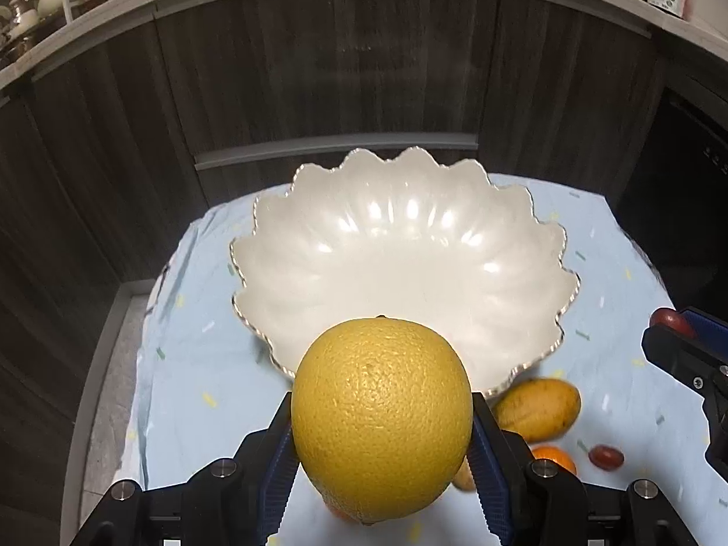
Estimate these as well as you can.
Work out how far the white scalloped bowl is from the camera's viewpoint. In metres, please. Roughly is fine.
0.37
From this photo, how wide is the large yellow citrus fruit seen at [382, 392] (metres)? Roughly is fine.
0.05
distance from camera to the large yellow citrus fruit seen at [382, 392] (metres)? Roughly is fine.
0.08
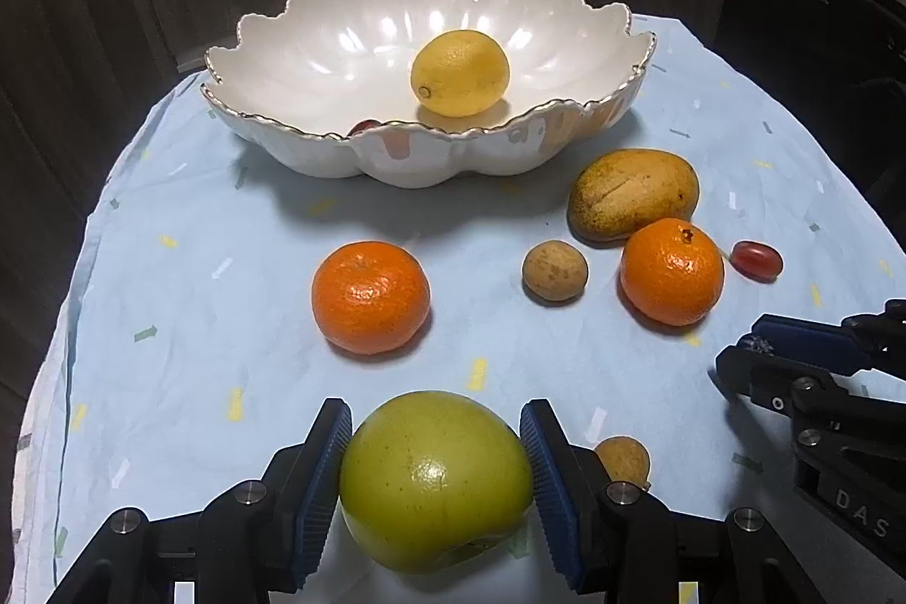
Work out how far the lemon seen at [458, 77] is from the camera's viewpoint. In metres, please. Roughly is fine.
0.22
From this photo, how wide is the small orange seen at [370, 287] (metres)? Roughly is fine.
0.04
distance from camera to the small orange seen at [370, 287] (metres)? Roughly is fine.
0.16
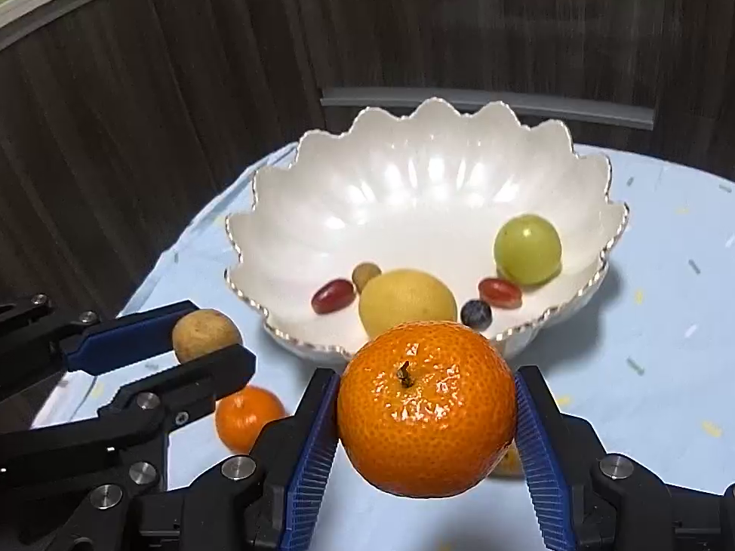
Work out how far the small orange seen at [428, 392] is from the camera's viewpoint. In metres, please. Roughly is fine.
0.10
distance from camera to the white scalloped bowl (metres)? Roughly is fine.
0.42
